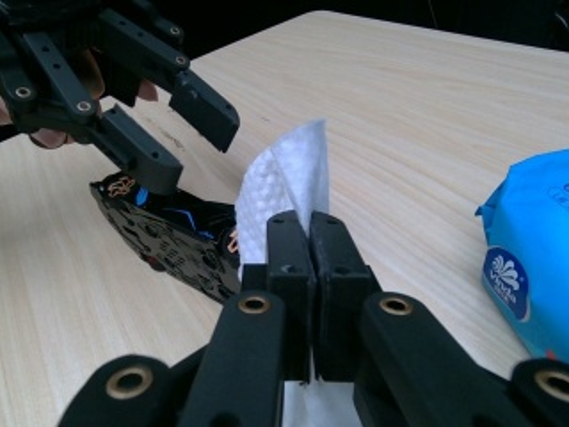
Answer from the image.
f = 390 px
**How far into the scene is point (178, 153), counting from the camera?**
Point (178, 153) sits 34.9 cm from the camera.

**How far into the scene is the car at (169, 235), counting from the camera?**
The car at (169, 235) sits 19.7 cm from the camera.

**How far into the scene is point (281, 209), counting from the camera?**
Point (281, 209) sits 12.1 cm from the camera.

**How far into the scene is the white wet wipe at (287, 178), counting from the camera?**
The white wet wipe at (287, 178) sits 12.1 cm from the camera.

